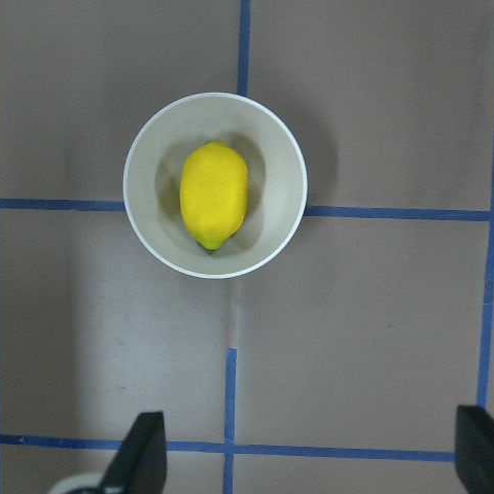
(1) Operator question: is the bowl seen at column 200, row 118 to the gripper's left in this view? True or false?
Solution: true
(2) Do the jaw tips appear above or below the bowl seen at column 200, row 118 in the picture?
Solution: below
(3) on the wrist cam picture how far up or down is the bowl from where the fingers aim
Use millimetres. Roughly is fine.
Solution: 143 up
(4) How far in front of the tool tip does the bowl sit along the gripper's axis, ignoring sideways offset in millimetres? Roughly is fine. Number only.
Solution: 268
